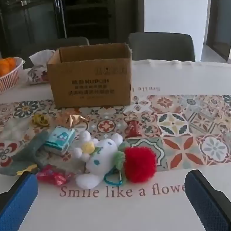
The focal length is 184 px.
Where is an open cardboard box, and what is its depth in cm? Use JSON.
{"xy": [92, 77], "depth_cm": 49.0}
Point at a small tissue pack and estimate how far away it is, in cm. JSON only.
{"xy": [60, 142], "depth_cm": 41.9}
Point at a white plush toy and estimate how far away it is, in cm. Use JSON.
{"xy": [103, 156], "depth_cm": 35.5}
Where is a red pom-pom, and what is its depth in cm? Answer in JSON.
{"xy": [140, 163], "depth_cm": 33.6}
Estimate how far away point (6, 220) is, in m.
0.066
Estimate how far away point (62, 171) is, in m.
0.368
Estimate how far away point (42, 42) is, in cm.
81.2
